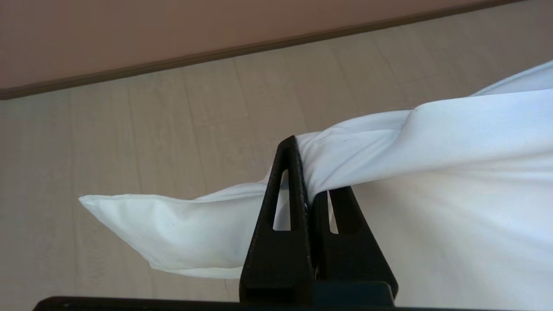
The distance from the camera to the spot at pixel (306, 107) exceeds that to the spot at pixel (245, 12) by 0.14 m.
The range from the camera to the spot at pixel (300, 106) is 1.00 m.
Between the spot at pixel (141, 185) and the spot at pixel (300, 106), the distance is 0.59 m.
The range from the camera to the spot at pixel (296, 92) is 1.02 m.
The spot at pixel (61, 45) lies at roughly 0.83 m from the camera.
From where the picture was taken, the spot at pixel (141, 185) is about 0.89 m away.
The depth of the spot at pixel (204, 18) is 0.85 m.
